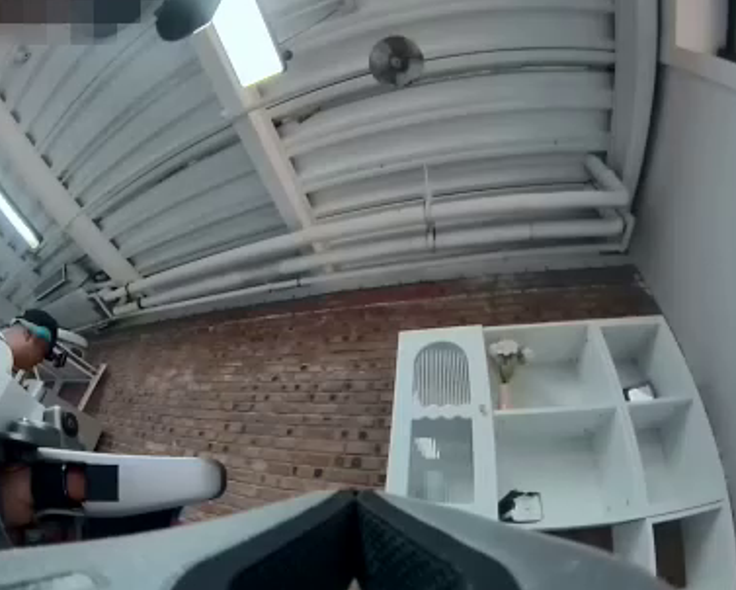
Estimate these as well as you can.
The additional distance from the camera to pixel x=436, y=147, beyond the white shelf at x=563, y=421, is 0.80m.
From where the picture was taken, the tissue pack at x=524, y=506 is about 0.59m away.
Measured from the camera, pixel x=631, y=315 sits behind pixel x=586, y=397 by 0.31m.
